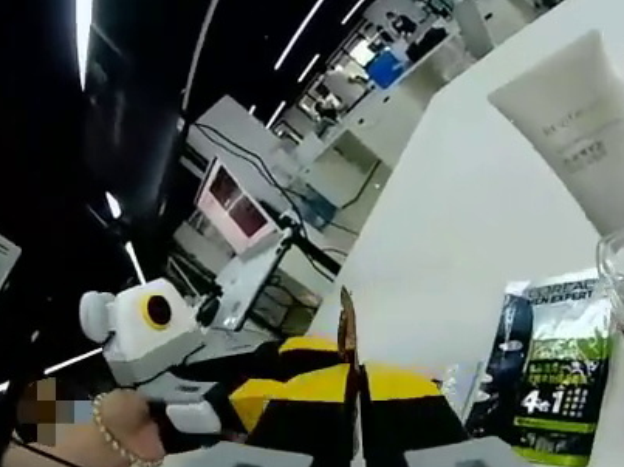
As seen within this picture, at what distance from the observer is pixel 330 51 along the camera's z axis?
5.301 meters

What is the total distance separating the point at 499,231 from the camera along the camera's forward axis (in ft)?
1.130

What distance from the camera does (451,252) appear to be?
1.331 feet

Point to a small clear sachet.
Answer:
(462, 392)

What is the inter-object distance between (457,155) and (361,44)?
559.5 cm

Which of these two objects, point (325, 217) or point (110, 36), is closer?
point (110, 36)

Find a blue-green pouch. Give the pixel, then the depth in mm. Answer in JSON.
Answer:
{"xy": [553, 384], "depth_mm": 169}

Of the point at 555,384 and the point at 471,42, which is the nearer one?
the point at 555,384

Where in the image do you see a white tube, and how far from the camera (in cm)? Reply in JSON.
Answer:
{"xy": [587, 160], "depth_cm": 10.4}

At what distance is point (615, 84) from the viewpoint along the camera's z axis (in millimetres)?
77

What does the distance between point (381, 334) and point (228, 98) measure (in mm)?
5302

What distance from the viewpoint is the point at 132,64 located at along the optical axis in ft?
1.689

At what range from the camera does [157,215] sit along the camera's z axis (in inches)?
35.90

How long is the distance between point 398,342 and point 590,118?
34.0cm

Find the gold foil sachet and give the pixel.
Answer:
(347, 320)

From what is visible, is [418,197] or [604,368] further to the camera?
[418,197]

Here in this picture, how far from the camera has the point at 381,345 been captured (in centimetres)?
40.3

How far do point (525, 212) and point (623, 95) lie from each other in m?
0.272

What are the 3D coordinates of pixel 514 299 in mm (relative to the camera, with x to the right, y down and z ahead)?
(186, 64, 258)

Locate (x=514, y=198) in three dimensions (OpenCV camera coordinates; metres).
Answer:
(0.252, -0.043, 0.352)

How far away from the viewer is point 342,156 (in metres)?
3.905
